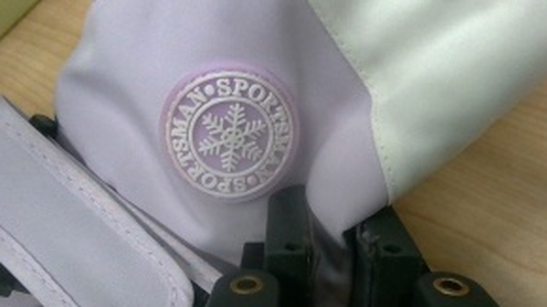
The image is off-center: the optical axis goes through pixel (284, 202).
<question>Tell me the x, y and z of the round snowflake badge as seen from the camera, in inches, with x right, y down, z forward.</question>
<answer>-0.4, -0.7, 3.1</answer>
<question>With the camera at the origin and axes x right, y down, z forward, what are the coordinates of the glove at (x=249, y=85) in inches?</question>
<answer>-0.3, -0.9, 3.1</answer>
